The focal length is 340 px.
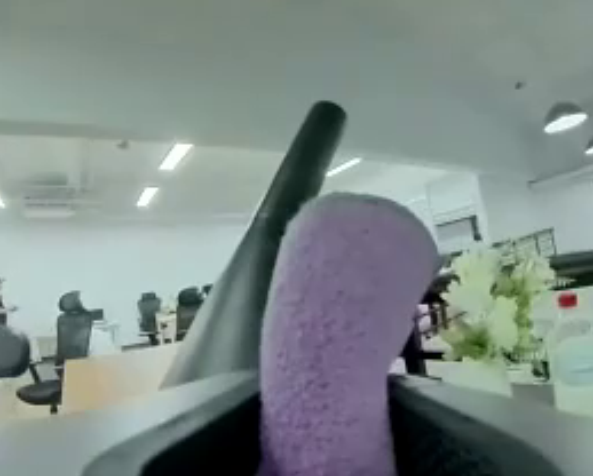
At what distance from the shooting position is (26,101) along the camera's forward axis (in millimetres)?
1803

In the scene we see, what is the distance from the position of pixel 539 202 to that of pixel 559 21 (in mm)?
4069

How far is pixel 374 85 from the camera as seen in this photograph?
10.924ft

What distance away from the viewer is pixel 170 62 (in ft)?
7.57

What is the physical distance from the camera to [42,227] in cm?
555.5

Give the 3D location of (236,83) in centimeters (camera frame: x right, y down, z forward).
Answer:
(-49.6, -124.1, 260.3)

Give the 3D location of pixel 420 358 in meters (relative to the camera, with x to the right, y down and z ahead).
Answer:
(0.380, 0.382, 1.018)

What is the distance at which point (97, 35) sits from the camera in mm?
2022

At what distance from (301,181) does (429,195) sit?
5974mm

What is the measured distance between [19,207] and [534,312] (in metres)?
7.25

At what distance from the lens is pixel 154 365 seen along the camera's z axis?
1675mm

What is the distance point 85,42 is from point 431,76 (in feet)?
11.67

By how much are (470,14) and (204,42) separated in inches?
100.19

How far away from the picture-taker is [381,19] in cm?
283.5

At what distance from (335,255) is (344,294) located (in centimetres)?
1.2

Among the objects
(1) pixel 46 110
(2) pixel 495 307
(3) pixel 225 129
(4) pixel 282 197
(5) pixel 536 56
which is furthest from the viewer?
(5) pixel 536 56

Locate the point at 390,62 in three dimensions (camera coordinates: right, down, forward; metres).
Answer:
(1.014, -1.907, 3.369)

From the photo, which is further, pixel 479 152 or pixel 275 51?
pixel 479 152

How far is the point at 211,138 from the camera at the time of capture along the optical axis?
8.206 feet

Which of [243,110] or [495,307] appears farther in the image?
[243,110]

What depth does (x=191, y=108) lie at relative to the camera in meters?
2.41

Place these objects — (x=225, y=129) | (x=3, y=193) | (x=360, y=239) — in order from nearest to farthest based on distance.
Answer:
1. (x=360, y=239)
2. (x=225, y=129)
3. (x=3, y=193)

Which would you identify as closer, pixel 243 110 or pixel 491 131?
pixel 243 110
